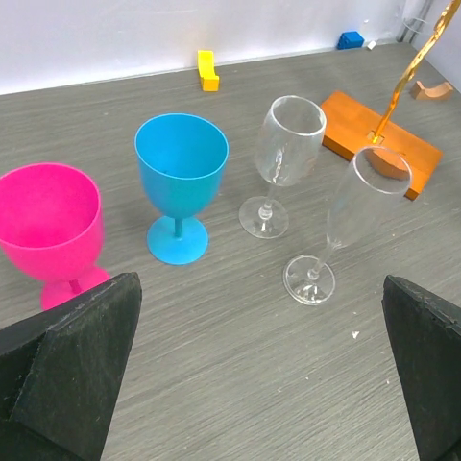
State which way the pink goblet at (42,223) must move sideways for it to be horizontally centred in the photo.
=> Right.
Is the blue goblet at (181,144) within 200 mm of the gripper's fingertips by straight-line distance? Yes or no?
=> No.
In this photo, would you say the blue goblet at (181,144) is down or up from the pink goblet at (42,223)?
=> Up.
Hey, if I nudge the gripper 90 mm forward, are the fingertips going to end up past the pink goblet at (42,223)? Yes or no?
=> No.
